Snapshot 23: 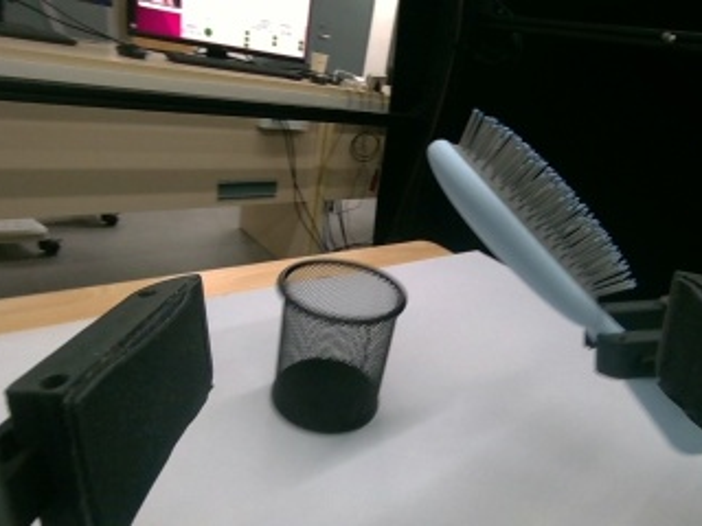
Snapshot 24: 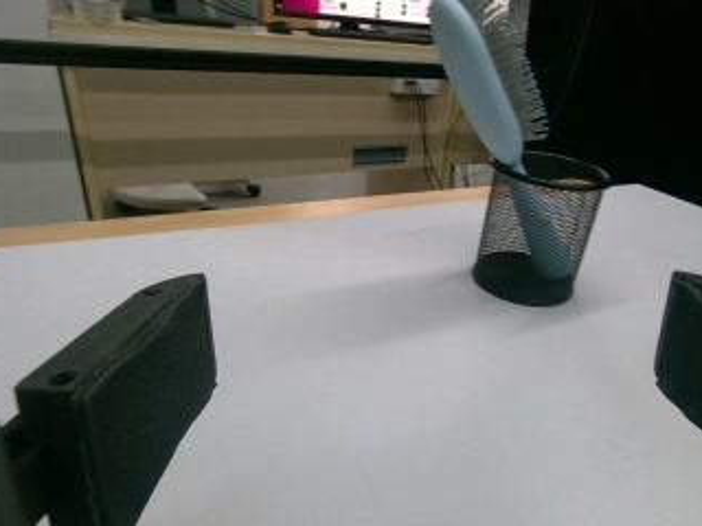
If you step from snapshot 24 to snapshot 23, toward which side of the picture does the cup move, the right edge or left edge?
left edge
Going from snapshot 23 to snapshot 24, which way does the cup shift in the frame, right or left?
right
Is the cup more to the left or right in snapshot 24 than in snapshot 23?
right
